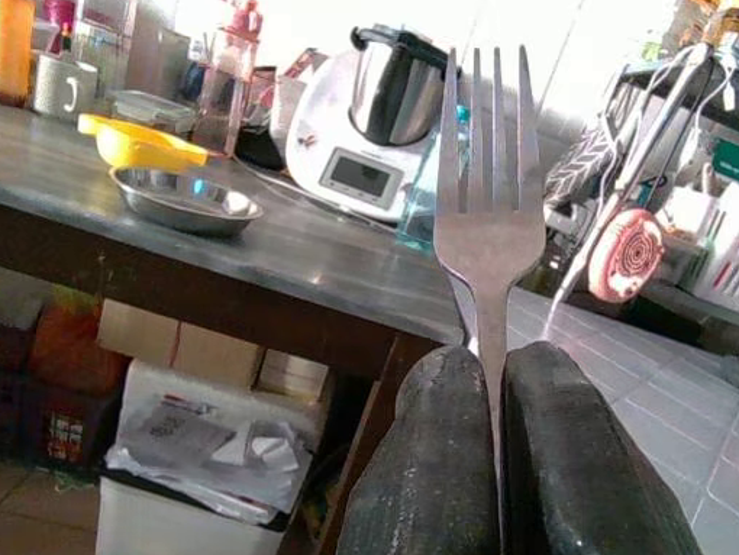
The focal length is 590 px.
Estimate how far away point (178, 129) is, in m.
0.966
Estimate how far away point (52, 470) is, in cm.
119.5
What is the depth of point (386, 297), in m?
0.652
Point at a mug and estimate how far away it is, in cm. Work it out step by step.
Pixel: (64, 83)
Edge pixels: (61, 117), (69, 60)
Size in the image = √((69 − 61)² + (117 − 60)²) = 58 px
True size ≈ 8.3 cm
Depth = focal length × true size ÷ size in the image = 590 × 8.3 ÷ 58 = 84.4 cm
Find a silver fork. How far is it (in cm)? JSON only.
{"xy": [486, 244], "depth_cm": 12.2}
